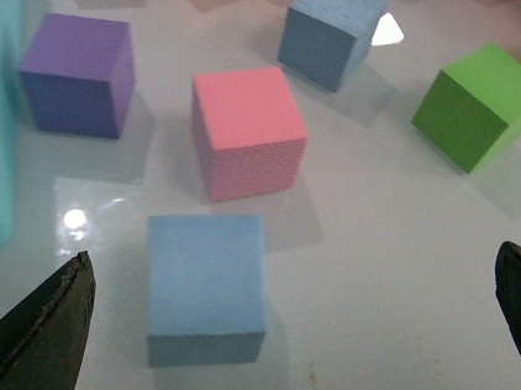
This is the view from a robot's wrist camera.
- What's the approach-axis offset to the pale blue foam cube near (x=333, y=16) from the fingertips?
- 29.2 cm.
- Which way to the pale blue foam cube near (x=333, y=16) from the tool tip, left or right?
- Right.
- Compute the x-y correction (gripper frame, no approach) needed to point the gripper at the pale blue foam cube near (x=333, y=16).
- 6.5 cm to the right, 3.3 cm down.
